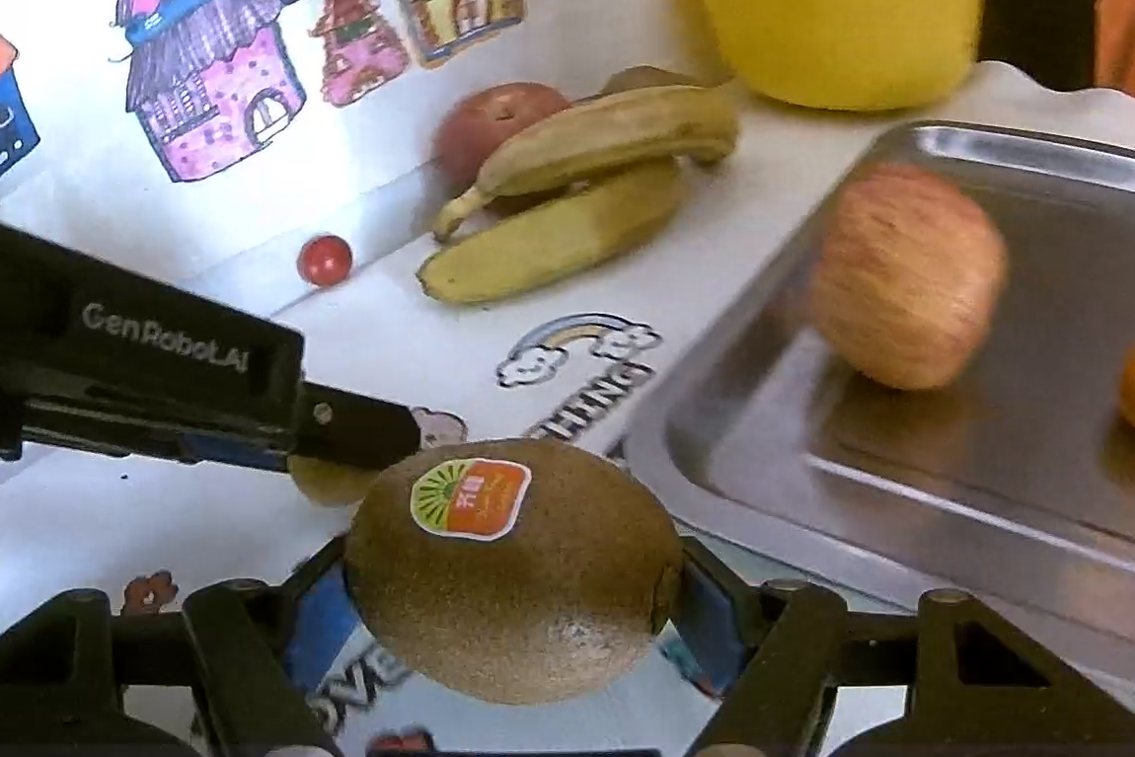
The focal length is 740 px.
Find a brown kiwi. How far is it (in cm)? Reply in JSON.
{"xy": [515, 573], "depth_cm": 10.7}
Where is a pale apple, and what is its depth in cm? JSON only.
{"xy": [908, 277], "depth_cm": 17.8}
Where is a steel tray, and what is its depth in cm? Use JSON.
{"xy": [1100, 485], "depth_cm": 16.1}
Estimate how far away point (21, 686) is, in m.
0.06
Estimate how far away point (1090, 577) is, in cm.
14.1
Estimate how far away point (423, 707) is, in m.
0.17
